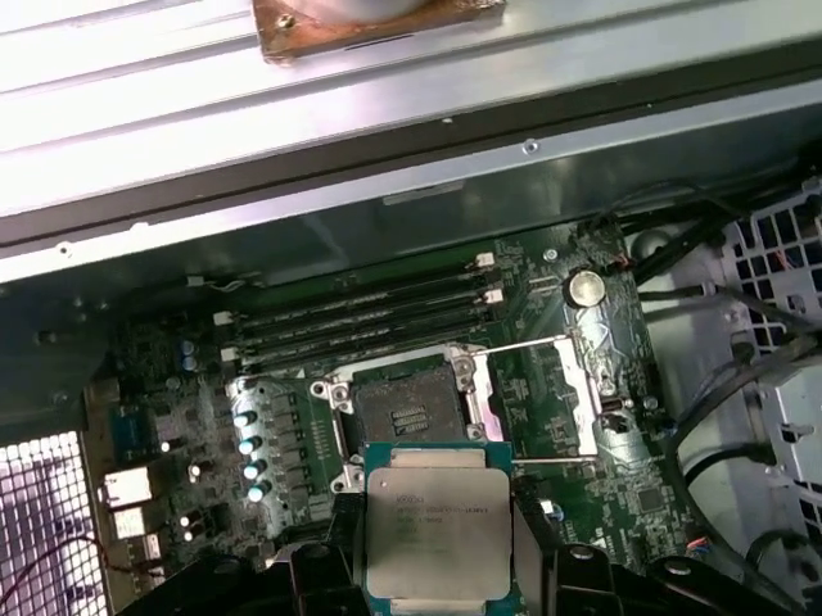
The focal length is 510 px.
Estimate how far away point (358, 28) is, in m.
0.317
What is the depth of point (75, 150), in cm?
32.1
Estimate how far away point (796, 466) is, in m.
0.204
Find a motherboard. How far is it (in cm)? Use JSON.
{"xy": [258, 388], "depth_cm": 29.1}
